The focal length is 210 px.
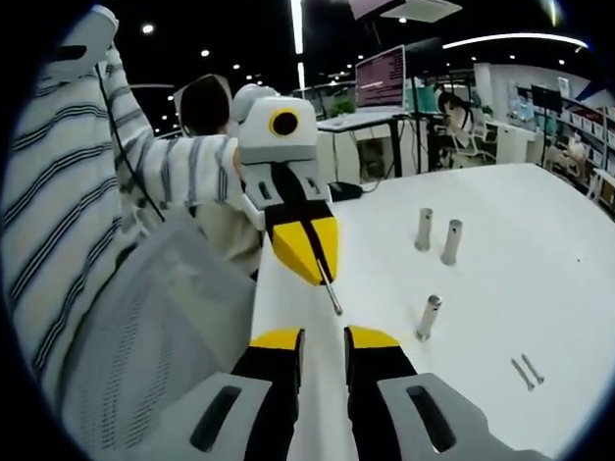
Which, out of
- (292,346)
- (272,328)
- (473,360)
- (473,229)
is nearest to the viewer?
(292,346)

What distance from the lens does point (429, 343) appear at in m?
0.168

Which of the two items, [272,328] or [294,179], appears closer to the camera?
[294,179]

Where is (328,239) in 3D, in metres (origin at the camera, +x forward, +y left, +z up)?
(0.145, -0.014, -0.007)

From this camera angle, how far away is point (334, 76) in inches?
156.38

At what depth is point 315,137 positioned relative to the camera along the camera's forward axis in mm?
188

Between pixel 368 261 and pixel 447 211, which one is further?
pixel 447 211

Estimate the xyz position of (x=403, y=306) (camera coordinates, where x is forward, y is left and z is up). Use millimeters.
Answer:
(218, -114, -91)

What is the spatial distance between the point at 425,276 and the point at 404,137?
1.911 metres

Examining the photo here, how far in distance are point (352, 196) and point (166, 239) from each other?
39.8 centimetres

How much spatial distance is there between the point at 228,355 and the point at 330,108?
506.0cm

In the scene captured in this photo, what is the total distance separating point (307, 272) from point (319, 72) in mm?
5403

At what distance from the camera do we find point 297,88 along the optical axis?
4.195m

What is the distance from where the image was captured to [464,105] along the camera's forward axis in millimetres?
1373

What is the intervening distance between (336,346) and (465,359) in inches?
5.67

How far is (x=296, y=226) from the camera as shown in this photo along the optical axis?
147 millimetres

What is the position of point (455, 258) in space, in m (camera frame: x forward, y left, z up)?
(0.243, -0.213, -0.039)

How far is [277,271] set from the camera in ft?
1.077

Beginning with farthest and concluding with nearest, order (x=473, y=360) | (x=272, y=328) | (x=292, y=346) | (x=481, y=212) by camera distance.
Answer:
(x=481, y=212), (x=272, y=328), (x=473, y=360), (x=292, y=346)

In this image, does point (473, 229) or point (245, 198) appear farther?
point (473, 229)

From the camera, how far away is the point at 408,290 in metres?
0.235

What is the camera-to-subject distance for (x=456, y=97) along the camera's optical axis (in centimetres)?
138.3

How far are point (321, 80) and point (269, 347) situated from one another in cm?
542.6
